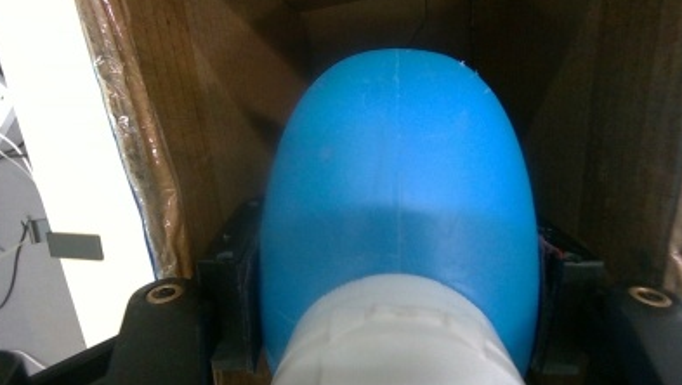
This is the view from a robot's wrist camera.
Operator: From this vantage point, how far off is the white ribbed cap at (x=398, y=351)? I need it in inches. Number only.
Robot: 2.1
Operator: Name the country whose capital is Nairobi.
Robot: Kenya
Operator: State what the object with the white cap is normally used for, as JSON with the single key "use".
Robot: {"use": "holding liquid"}
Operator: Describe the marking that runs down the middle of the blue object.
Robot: a thin, straight seam line
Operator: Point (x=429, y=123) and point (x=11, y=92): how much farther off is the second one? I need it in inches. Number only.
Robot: 8.1
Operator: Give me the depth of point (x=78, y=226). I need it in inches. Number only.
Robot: 12.5
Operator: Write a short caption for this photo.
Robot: Blue bottle held inside a cardboard box
